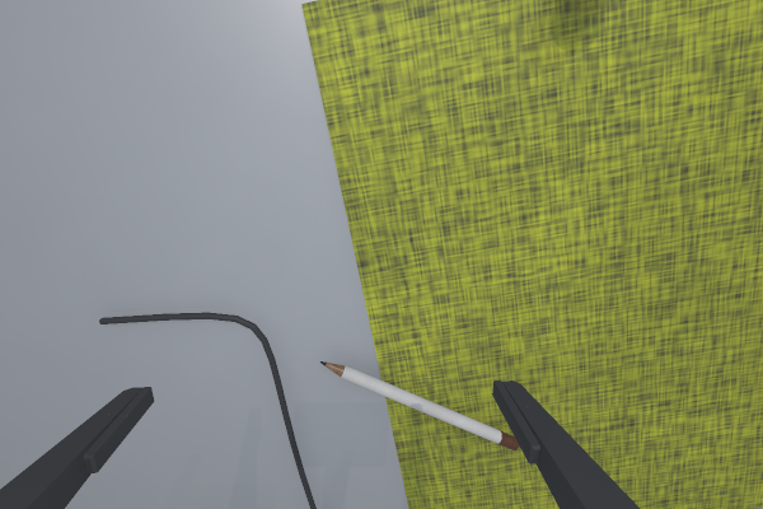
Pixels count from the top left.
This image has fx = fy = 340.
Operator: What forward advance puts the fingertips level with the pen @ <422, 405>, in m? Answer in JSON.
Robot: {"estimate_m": 0.10}
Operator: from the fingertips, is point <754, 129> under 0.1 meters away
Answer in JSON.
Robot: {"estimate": false}
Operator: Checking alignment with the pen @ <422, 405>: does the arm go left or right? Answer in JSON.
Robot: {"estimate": "right"}
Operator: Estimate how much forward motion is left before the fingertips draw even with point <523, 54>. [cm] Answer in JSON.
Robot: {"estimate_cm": 11}
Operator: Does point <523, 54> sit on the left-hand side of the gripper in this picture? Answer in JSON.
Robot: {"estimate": false}
